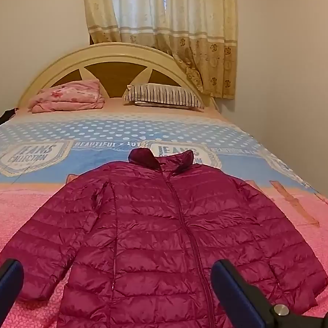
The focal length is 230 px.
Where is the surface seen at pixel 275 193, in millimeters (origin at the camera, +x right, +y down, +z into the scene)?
(404, 89, 743)

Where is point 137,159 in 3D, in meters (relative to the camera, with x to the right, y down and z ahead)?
(-0.082, -0.014, 0.719)

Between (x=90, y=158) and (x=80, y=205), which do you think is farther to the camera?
(x=90, y=158)

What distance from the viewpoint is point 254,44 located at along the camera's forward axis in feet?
6.56

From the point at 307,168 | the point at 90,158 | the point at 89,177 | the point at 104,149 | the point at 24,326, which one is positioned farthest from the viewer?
the point at 307,168

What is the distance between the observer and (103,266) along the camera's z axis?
0.35 meters

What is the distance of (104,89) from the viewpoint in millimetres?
2016

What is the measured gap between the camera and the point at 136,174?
66.3 centimetres

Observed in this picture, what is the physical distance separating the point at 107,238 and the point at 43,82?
204.1 centimetres

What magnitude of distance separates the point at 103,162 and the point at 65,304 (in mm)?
556

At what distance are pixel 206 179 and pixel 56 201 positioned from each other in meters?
0.42

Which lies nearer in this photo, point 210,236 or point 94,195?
point 210,236

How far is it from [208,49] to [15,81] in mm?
1932

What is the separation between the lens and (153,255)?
0.40 meters

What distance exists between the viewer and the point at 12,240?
36.9 cm

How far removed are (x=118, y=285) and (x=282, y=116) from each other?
7.085 ft

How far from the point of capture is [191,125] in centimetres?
139.6

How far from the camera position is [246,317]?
70 mm

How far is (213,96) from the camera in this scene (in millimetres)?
2145

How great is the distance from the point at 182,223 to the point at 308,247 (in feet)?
1.10

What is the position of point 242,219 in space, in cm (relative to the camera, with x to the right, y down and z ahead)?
(19.3, 12.5, 50.9)

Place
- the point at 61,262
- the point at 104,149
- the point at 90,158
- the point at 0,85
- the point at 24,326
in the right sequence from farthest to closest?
the point at 0,85 > the point at 104,149 > the point at 90,158 > the point at 61,262 > the point at 24,326

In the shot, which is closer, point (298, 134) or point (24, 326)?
point (24, 326)
